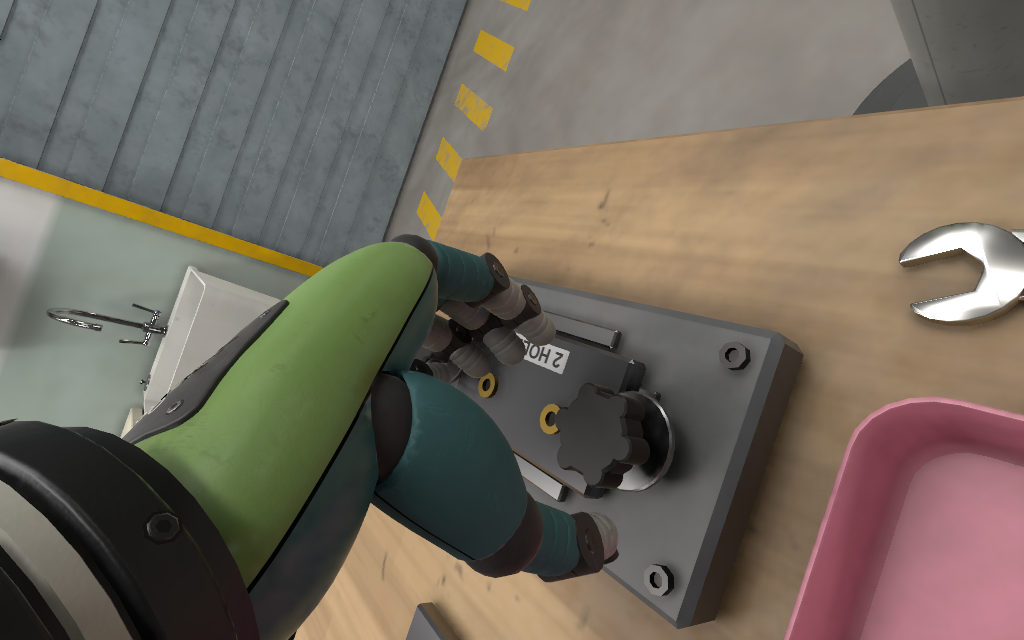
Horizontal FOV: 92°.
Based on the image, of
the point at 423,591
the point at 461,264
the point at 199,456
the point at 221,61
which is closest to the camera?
the point at 199,456

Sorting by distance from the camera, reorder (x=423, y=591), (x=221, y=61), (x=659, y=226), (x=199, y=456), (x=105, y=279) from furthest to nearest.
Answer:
1. (x=221, y=61)
2. (x=105, y=279)
3. (x=423, y=591)
4. (x=659, y=226)
5. (x=199, y=456)

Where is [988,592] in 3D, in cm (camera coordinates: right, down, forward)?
(15.3, 8.7, 15.9)

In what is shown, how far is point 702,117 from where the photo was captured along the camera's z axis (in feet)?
4.565

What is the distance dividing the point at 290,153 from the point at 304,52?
474 millimetres

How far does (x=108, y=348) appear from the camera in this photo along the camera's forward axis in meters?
1.961

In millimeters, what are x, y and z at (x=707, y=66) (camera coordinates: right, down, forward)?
(564, -731, 1427)

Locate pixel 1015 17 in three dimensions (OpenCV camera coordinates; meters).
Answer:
(0.574, -0.345, 0.564)

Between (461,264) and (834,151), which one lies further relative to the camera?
(834,151)

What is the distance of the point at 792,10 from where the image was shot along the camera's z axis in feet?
4.173

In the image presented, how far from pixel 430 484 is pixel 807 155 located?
0.246 metres

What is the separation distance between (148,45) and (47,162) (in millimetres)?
606

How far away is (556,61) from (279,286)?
156.9cm

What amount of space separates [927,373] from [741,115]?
132.2 centimetres

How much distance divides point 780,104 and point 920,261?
125.6 centimetres

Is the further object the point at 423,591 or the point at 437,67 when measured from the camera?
the point at 437,67

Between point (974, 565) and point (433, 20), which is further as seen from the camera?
point (433, 20)

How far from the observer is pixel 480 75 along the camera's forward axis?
2.461 meters

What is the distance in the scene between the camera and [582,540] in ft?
0.465

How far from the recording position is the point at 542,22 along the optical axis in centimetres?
216.1

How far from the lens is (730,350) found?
213mm

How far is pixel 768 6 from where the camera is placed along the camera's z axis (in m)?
1.329

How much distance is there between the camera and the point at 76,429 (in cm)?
6.9
